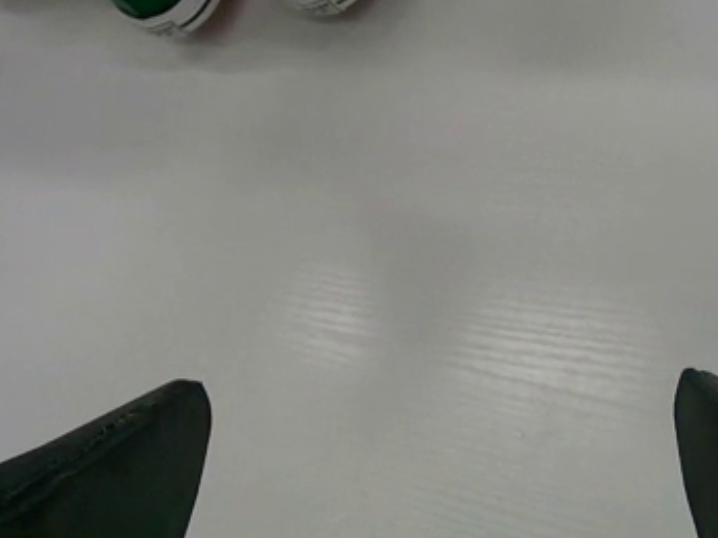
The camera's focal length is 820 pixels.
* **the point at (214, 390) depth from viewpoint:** 45.9 centimeters.
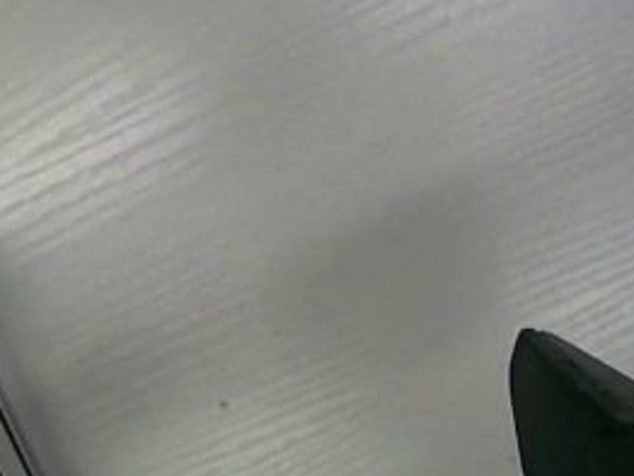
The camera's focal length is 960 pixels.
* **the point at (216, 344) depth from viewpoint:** 27.4 centimeters.
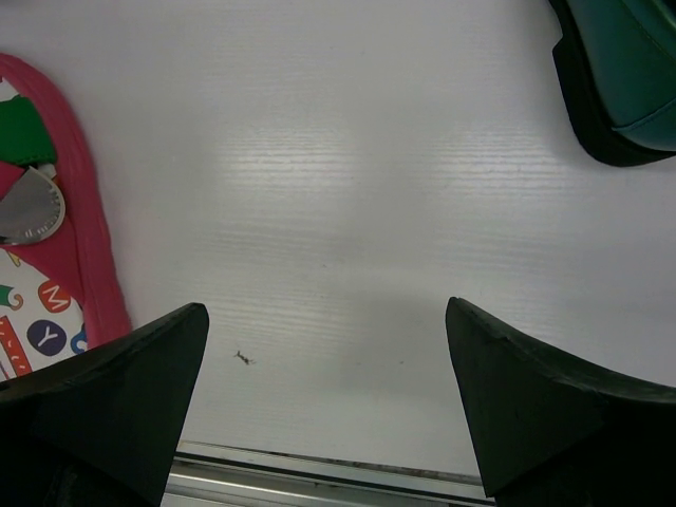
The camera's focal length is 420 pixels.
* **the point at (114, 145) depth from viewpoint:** 30.3 centimeters.
